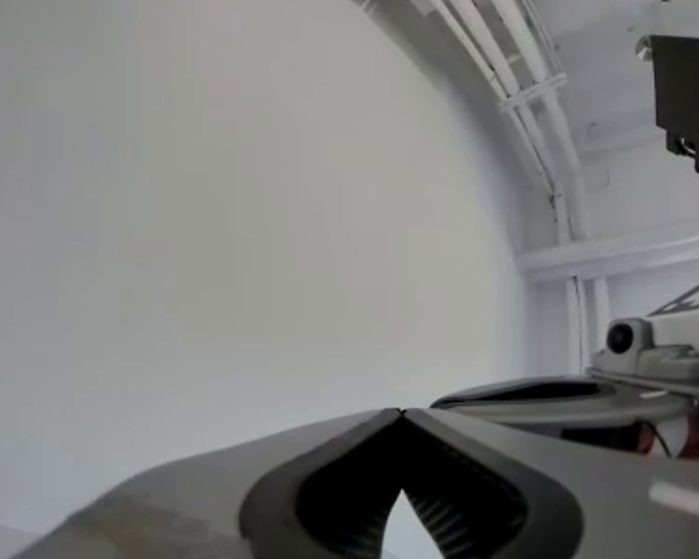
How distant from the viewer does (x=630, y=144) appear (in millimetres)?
1420

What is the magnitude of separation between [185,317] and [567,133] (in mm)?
2128

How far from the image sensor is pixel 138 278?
18.90 inches

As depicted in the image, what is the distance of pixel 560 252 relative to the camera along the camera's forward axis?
147.1cm

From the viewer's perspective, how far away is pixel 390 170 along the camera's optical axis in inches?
37.60

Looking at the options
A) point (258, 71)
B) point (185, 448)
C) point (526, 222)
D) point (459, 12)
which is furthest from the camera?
point (526, 222)

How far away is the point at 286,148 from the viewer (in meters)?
0.701

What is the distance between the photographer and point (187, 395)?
509mm

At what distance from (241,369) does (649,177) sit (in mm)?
2694

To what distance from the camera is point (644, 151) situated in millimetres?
1346

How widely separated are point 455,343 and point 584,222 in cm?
132.2

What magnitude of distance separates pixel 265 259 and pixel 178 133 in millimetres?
344

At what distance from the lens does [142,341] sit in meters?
0.473

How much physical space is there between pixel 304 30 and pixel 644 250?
201.8cm

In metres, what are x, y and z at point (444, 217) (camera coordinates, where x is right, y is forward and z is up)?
(0.408, 1.146, 0.270)

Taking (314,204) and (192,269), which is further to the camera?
(314,204)

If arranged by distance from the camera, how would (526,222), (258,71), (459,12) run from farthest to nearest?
1. (526,222)
2. (459,12)
3. (258,71)

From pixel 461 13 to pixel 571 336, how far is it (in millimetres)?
1998

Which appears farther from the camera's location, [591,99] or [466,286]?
[591,99]

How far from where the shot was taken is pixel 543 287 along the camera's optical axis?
1.805m

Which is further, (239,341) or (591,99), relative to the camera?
(591,99)

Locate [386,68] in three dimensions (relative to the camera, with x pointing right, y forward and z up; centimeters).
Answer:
(13.6, 102.1, 91.3)

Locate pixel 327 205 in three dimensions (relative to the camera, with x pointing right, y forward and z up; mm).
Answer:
(-65, 768, 204)
